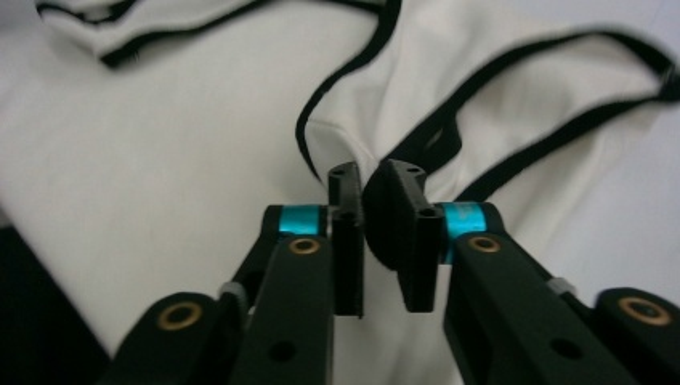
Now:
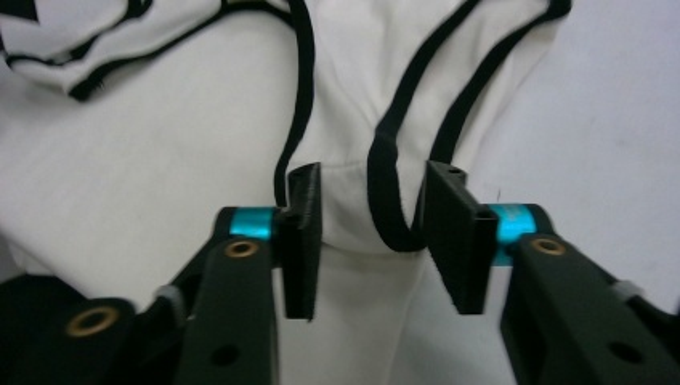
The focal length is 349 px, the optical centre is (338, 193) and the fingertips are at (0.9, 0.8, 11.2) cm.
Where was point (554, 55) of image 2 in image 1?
[645, 148]
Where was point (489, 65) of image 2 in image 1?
[574, 129]
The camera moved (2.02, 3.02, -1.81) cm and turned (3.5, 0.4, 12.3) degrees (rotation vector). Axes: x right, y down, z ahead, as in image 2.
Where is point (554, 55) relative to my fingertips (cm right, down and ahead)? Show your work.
In image 1: (645, 148)
Lens distortion: small
With the camera's turn undone = (645, 148) rotated by (-3.5, -0.4, -12.3) degrees = (623, 107)
Disparity in x = 623 − 554 = 69 px
Pixels from centre = 623 − 338 = 285 px
Depth = (focal length × move right − pixels from centre × move ahead) / disparity = (349 × 2.02 − 285 × (-1.81)) / 69 = (704.98 − (-515.85)) / 69 = 1220.83 / 69 = 17.7 cm
Right of the camera = (x − centre x) × depth / focal length = (554 − 338) × 17.7 / 349 = 11.0 cm
Down from the camera = (y − centre y) × depth / focal length = (55 − 193) × 17.7 / 349 = -7.0 cm
From the fingertips = (right, down, depth) − fingertips = (11.0, -7.0, 17.7) − (0.9, 0.8, 11.2) = (10.1, -7.8, 6.5) cm
If I closed now, would that point be between the fingertips? no
